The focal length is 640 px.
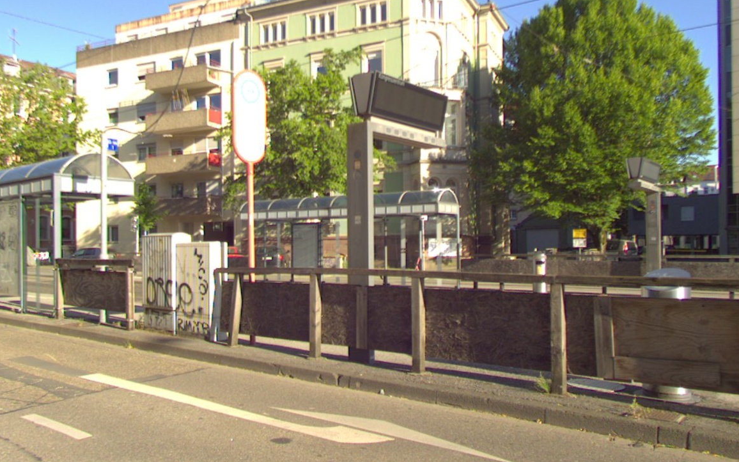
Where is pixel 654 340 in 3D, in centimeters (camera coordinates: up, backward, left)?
(-85, -528, -225)

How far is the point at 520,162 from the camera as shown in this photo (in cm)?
3130

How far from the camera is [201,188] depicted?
42046mm

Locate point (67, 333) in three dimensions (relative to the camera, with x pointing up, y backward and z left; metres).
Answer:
(-1.56, -9.69, 4.76)

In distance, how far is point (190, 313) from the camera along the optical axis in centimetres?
880

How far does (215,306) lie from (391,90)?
367 centimetres

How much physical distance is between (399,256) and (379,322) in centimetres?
2912

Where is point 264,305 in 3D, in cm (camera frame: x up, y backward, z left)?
(-92, -795, 133)

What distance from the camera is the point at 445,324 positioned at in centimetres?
641

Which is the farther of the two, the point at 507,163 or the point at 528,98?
the point at 528,98

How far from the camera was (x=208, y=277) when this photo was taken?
8583 millimetres

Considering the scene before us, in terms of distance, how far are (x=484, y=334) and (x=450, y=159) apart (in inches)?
1172

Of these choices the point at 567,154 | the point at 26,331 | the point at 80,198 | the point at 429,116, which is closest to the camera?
the point at 429,116

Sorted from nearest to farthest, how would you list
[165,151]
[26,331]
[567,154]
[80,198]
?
[26,331] < [80,198] < [567,154] < [165,151]

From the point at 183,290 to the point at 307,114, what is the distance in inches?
953

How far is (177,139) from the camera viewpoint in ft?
139

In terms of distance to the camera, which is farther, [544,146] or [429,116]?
[544,146]

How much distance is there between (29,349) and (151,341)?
1781 mm

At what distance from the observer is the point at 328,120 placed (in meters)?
34.6

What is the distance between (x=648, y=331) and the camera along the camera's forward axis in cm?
528

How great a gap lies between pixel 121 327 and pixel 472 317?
632 centimetres

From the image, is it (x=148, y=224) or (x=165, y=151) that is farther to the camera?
(x=165, y=151)

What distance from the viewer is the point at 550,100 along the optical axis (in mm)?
31431
